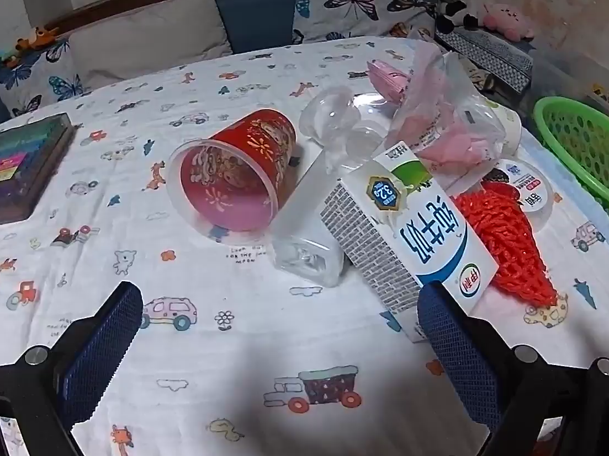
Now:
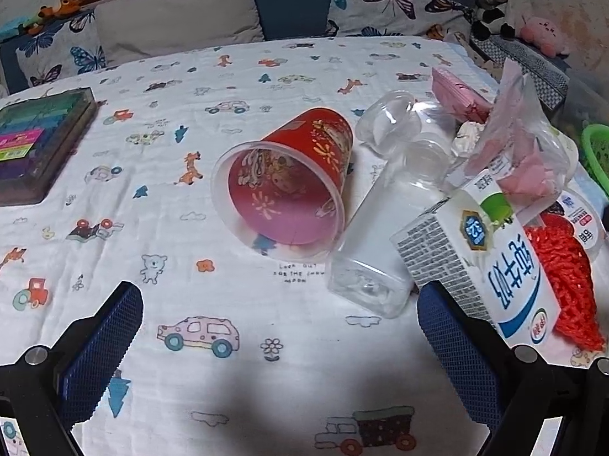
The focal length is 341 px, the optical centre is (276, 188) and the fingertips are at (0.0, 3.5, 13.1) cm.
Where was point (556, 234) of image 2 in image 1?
[488, 196]
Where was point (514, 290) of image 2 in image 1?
[435, 246]
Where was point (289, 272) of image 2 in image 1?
[240, 254]
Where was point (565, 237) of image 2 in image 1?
[497, 198]
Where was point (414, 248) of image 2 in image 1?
[333, 215]
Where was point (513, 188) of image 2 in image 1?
[439, 158]
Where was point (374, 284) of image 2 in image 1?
[310, 256]
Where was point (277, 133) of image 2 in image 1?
[220, 133]
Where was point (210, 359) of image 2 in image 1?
[172, 332]
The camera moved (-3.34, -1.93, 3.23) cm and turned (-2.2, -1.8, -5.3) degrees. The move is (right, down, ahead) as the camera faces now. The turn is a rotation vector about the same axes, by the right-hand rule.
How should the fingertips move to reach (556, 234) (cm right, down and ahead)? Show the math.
Match in image 1: (488, 196)
Lens distortion: too large to triangulate
Depth ≈ 17.1 cm
Right of the camera ≈ 18.9 cm
Down from the camera ≈ 3.1 cm
From the fingertips = (right, down, depth) - fingertips = (18.9, 3.1, 17.1) - (0.0, 3.5, 13.1) = (18.9, -0.4, 4.0) cm
Between the fingers? no
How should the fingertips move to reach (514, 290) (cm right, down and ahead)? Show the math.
Match in image 1: (435, 246)
Lens distortion: too large to triangulate
Depth ≈ 14.1 cm
Right of the camera ≈ 12.5 cm
Down from the camera ≈ 5.3 cm
From the fingertips = (right, down, depth) - fingertips = (12.5, 5.3, 14.1) - (0.0, 3.5, 13.1) = (12.5, 1.8, 1.0) cm
Between the fingers? no
